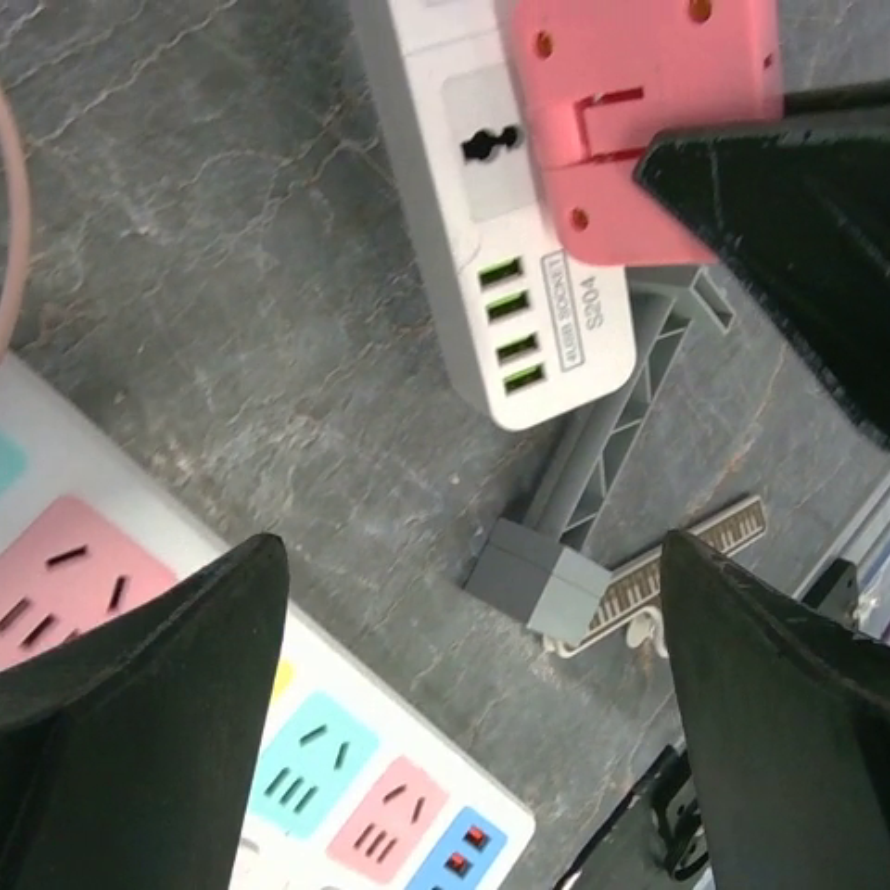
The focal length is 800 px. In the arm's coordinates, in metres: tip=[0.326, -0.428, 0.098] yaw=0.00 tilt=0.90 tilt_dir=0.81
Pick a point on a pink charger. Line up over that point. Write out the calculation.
Pink charger: at (638, 69)
Going straight down, the gripper lands at: (257, 452)
Gap right in the picture ≈ 0.060 m
Gap up in the picture ≈ 0.090 m
Picture right, in the arm's axes = (cos(yaw), sin(yaw)) = (cos(0.00), sin(0.00)) = (1.000, 0.000)
Picture up, in the arm's axes = (-sin(yaw), cos(yaw)) = (0.000, 1.000)
Move = gap right · picture right + gap up · picture up = 0.060 · (1.000, 0.000) + 0.090 · (0.000, 1.000) = (0.060, 0.090) m
Target = tip + move = (0.326, -0.428) + (0.060, 0.090) = (0.386, -0.338) m
Distance to move = √(0.060² + 0.090²) = 0.108 m
Lined up before moving (within 0.02 m)? 0.108 ≥ 0.02, so no
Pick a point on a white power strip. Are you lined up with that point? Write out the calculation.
White power strip: at (529, 306)
Going straight down, the gripper lands at: (257, 452)
Gap right in the picture ≈ 0.066 m
Gap up in the picture ≈ 0.035 m
Picture right, in the arm's axes = (cos(yaw), sin(yaw)) = (cos(0.00), sin(0.00)) = (1.000, 0.000)
Picture up, in the arm's axes = (-sin(yaw), cos(yaw)) = (0.000, 1.000)
Move = gap right · picture right + gap up · picture up = 0.066 · (1.000, 0.000) + 0.035 · (0.000, 1.000) = (0.066, 0.035) m
Target = tip + move = (0.326, -0.428) + (0.066, 0.035) = (0.392, -0.393) m
Distance to move = √(0.066² + 0.035²) = 0.075 m
Lined up (within 0.02 m)? 0.075 ≥ 0.02, so no
